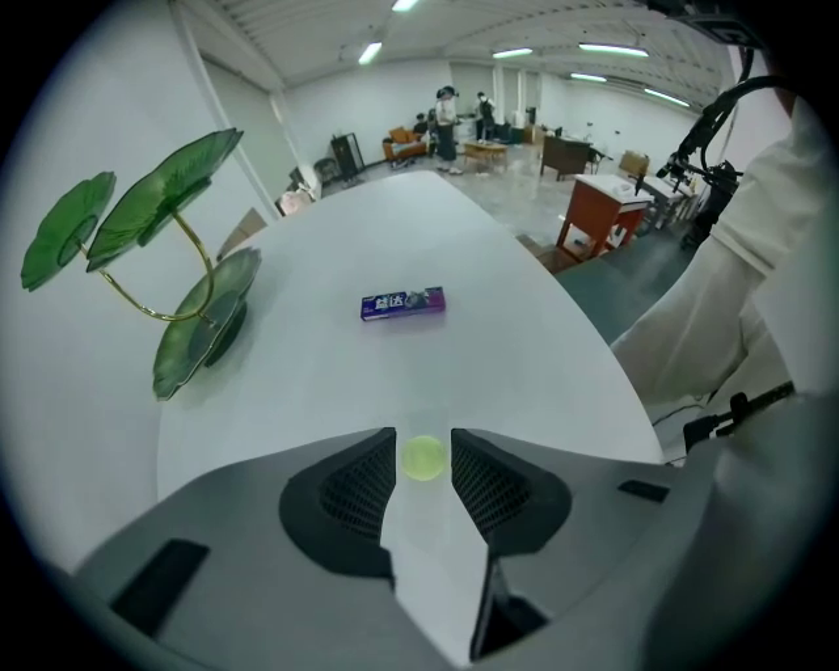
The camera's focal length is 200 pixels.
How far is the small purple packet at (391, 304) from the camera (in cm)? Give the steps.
Real size ≈ 7.3 cm
Edges: (361, 308), (443, 298)
Apparent size = sqrt((443 - 361)^2 + (308 - 298)^2) = 83 px
Distance from the camera = focal length * real size / apparent size = 200 * 7.3 / 83 = 17.6 cm
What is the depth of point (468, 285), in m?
0.19
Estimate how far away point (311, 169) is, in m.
3.22
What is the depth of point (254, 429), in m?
0.14
